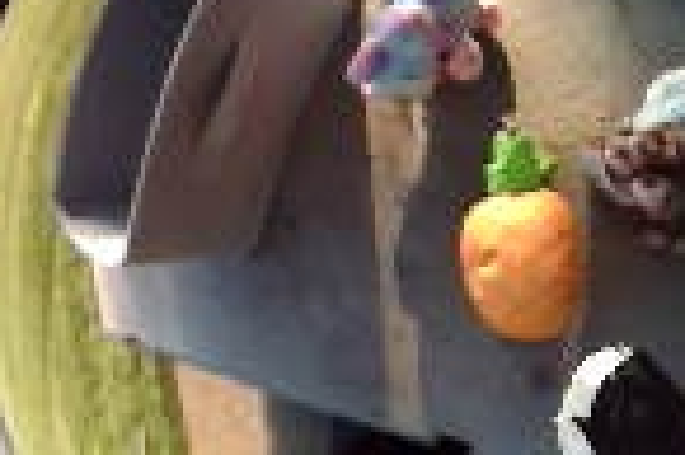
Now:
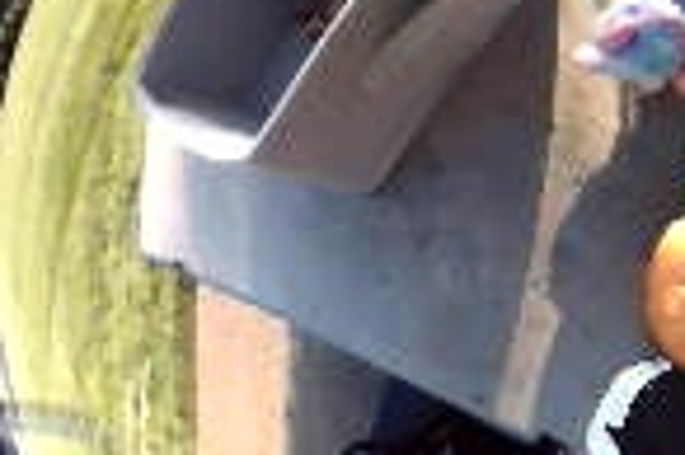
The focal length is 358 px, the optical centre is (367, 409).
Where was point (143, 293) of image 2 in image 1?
[126, 365]
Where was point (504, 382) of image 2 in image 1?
[391, 394]
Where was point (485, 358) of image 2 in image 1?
[370, 376]
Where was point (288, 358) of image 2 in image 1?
[263, 407]
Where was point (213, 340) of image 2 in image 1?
[196, 400]
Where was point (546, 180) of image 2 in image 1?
[376, 207]
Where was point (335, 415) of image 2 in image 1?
[309, 452]
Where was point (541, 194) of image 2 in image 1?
[375, 220]
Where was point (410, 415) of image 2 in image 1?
[350, 439]
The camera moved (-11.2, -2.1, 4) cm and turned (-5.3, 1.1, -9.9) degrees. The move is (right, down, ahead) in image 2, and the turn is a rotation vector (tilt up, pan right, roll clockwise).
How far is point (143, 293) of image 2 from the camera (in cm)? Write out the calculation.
Match in image 1: (126, 365)
Lens distortion: too large to triangulate
Estimated depth ≈ 164.4 cm
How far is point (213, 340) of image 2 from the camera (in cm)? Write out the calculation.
Match in image 1: (196, 400)
Lens distortion: too large to triangulate
Estimated depth ≈ 145.6 cm
